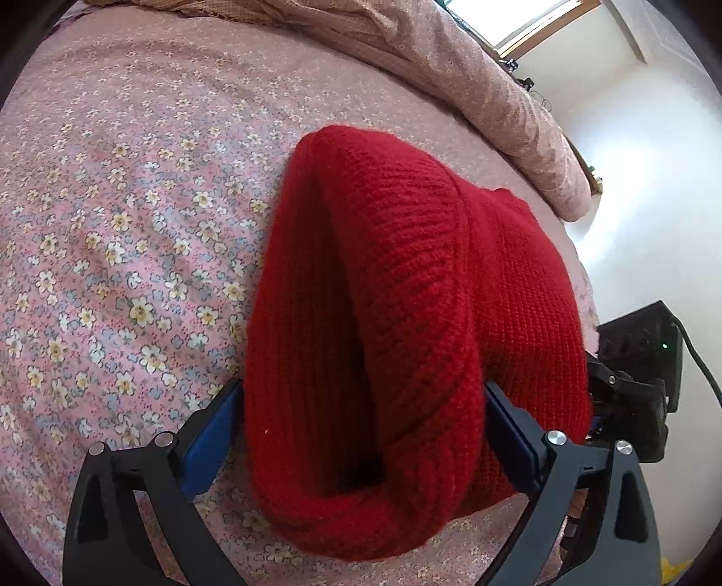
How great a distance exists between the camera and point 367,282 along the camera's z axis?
8.4 cm

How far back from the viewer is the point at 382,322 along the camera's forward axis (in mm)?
80

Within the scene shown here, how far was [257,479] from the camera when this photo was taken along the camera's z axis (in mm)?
79

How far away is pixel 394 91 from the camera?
1.120 ft

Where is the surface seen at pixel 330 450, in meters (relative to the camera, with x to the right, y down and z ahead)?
(-0.011, 0.054, 0.090)

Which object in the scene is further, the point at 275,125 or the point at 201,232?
the point at 275,125

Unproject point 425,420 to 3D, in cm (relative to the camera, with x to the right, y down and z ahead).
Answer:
(1.8, 3.3, 7.1)

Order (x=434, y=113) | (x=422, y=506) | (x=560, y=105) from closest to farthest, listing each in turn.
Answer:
(x=422, y=506) < (x=434, y=113) < (x=560, y=105)

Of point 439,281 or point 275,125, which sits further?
point 275,125

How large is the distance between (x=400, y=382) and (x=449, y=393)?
0.014 m

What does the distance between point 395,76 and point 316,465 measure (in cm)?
56.3

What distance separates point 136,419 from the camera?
0.073m

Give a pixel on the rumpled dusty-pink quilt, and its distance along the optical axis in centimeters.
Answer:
(487, 90), 37.7 centimeters

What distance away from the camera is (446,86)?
37.7 centimetres

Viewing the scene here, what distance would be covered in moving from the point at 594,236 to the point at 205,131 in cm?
219.6

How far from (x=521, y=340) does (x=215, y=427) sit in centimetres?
12.1

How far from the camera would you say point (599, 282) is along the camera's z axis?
1.344 m

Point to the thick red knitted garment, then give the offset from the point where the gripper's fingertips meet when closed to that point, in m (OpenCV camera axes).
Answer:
(397, 324), offset (0.011, -0.029, -0.053)

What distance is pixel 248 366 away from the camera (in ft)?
0.316

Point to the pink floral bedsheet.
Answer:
(126,216)
